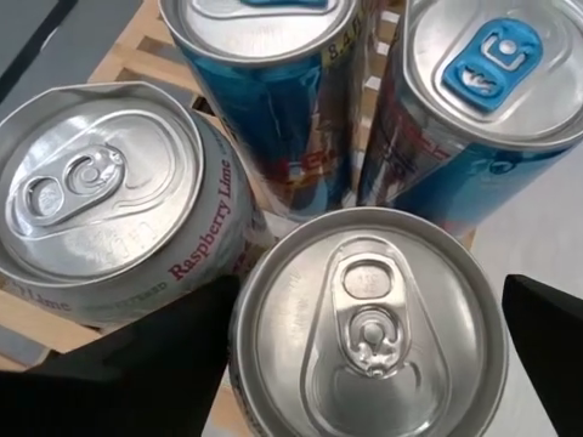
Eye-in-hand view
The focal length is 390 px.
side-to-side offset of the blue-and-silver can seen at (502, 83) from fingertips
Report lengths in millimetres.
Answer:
26 mm right, roughly.
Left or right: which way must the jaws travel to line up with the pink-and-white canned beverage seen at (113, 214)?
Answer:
Pretty sure it's left.
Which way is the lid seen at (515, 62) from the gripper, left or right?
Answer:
Right, judging by the image.
